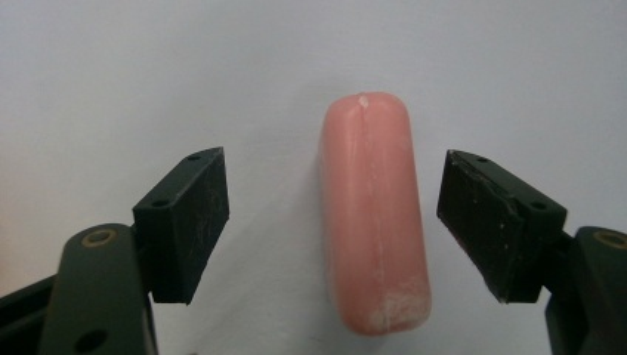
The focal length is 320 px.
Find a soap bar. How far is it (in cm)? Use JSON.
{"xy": [377, 277], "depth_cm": 9.6}
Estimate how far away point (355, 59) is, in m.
0.170
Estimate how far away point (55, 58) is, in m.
0.165
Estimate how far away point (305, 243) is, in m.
0.150
